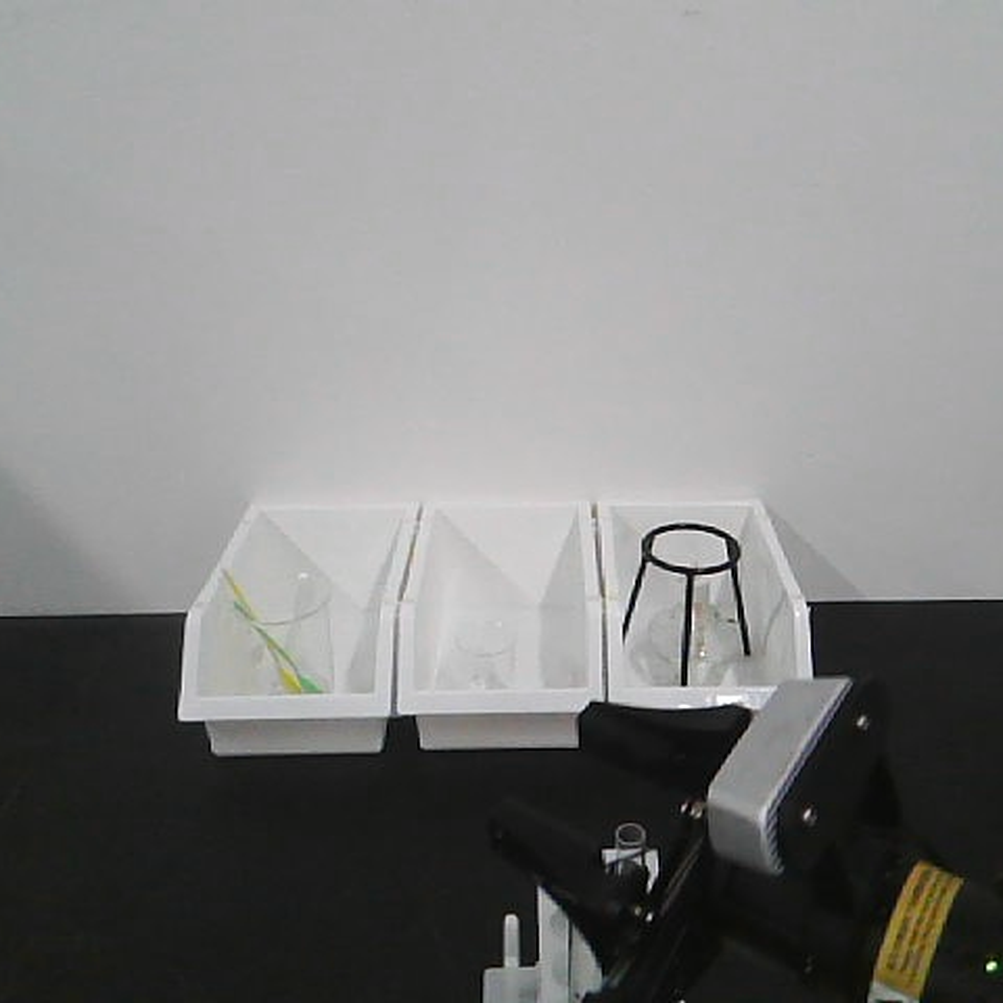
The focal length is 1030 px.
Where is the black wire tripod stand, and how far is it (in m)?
(692, 550), 0.957 m
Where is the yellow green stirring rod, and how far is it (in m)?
(295, 678), 0.861 m
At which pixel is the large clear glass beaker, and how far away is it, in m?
(291, 621), 0.960 m
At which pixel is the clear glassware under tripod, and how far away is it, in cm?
(652, 646), 91.9 cm
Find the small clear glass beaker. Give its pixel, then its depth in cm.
(492, 644), 92.0 cm
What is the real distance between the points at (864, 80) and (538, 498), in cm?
44.2
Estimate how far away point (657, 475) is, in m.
0.94
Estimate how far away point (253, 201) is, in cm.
83.7
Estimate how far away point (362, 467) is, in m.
0.93
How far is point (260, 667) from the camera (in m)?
0.86
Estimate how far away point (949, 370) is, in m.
0.92
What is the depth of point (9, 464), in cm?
92.5
